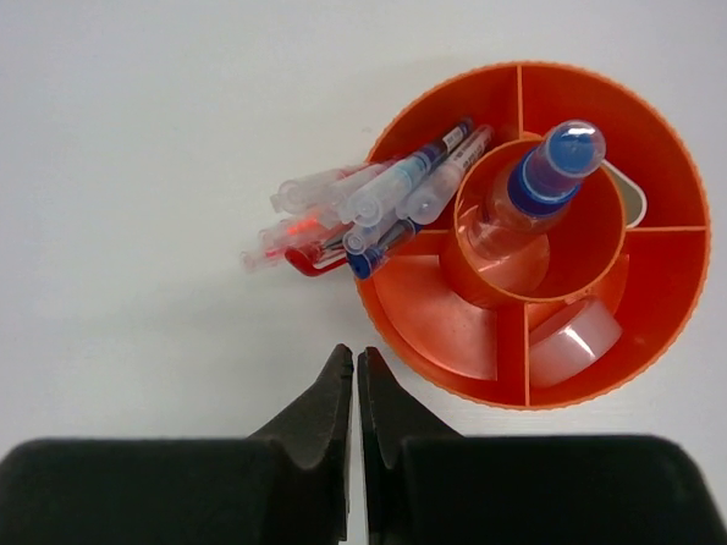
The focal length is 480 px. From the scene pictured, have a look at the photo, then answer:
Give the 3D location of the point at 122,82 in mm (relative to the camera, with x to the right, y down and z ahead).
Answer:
(-167, -132, 331)

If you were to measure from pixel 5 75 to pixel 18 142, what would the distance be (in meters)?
0.052

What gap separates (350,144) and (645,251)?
0.180m

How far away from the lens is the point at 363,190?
145mm

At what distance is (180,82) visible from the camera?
1.073 ft

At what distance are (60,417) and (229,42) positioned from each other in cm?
27.5

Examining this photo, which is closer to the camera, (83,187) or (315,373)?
(315,373)

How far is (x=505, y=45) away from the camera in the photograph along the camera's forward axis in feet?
1.006

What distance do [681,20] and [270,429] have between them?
1.155 feet

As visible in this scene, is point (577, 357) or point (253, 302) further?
point (253, 302)

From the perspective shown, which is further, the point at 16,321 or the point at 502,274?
the point at 16,321

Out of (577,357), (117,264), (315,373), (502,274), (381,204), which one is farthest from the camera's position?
(117,264)

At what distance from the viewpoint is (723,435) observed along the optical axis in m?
0.271

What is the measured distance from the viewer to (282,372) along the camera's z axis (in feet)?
0.983

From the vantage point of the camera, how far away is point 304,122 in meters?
0.315

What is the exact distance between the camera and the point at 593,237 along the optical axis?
190 millimetres

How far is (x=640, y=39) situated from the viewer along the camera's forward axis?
0.299 metres

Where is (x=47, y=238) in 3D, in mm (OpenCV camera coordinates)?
(-217, -23, 325)

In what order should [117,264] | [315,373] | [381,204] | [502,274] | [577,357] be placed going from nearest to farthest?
[381,204] → [577,357] → [502,274] → [315,373] → [117,264]

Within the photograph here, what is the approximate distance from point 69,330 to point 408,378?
0.227 metres

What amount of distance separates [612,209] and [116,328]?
29.5 centimetres

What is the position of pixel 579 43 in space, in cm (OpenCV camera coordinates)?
(13.6, -14.4, 30.2)

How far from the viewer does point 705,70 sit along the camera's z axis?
0.293 m
